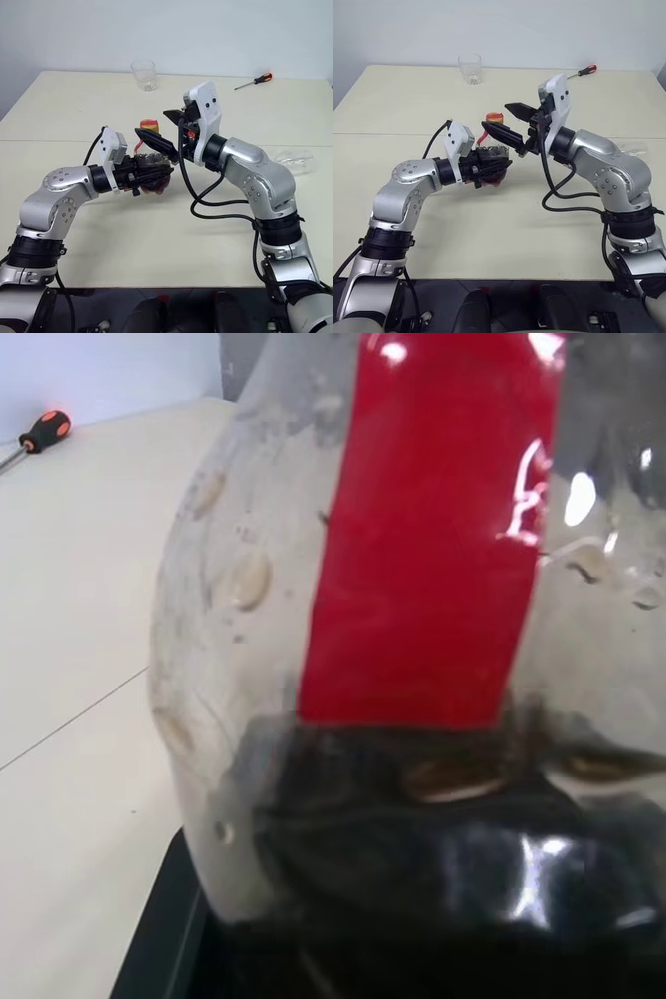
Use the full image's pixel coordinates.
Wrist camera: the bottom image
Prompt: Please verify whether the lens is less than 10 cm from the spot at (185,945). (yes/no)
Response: yes

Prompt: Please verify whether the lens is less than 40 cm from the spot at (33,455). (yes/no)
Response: no

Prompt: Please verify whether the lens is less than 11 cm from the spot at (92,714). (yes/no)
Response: no

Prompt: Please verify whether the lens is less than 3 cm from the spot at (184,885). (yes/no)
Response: no

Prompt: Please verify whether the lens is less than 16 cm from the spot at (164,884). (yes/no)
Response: yes

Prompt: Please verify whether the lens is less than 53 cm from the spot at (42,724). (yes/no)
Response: yes

